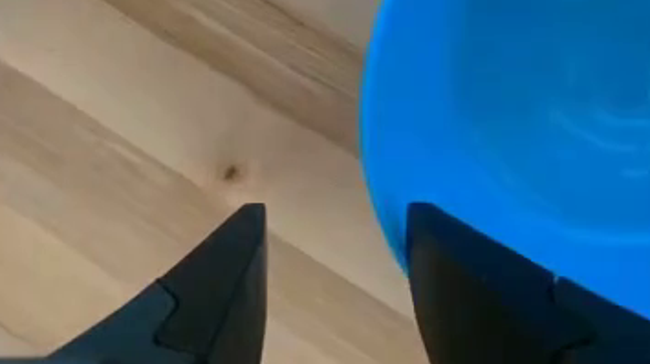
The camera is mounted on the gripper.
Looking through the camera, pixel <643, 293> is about 0.14m away.
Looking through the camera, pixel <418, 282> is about 0.10m away.
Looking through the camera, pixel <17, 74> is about 0.16m away.
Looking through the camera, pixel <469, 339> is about 0.08m away.
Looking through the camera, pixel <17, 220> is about 0.18m away.
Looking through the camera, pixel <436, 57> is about 0.13m away.
